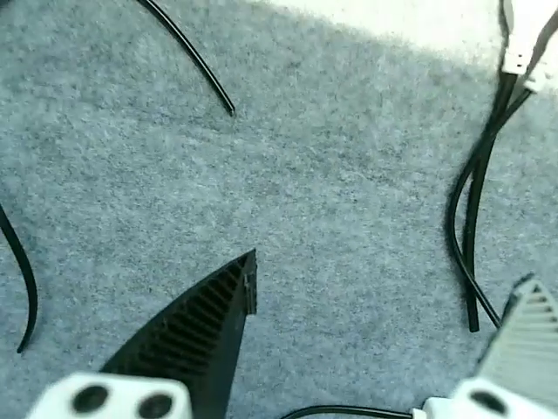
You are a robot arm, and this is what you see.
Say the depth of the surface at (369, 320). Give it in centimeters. ~21.4 cm
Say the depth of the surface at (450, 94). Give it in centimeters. ~17.6 cm
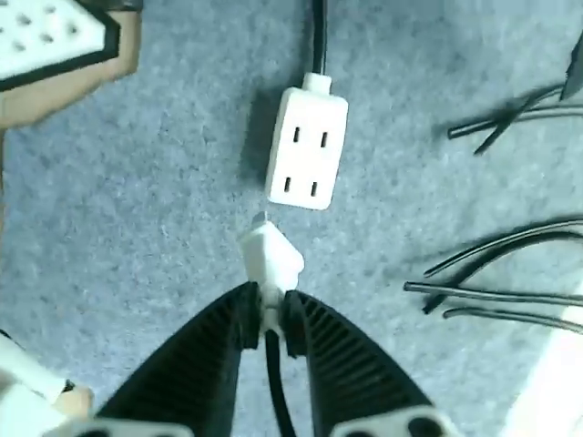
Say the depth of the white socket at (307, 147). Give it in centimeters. ~17.3 cm
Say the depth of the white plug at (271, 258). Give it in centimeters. ~13.9 cm
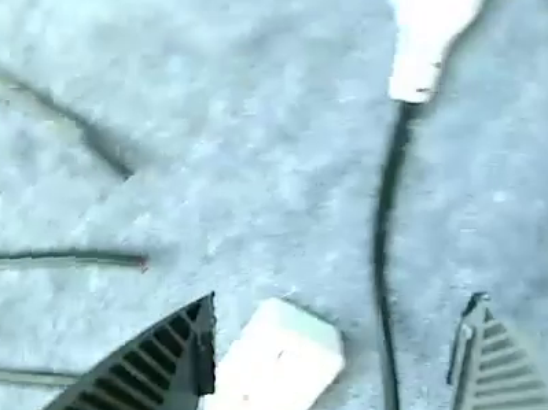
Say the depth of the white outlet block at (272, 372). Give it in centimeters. ~19.9 cm
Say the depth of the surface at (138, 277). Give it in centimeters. ~20.5 cm
